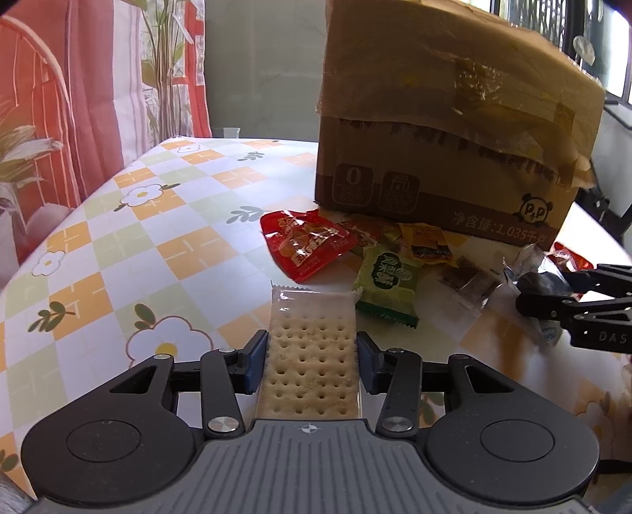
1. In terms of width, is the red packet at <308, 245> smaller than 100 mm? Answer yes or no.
yes
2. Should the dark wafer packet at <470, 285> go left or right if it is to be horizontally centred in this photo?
left
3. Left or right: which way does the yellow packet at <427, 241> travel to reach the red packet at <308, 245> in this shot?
left
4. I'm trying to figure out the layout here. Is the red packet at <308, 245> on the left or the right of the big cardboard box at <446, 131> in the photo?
left
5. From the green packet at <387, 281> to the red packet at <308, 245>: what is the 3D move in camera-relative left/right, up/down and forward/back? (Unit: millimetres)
left: 54 mm / up: 26 mm / forward: 33 mm
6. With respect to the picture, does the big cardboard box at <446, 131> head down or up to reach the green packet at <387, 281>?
down
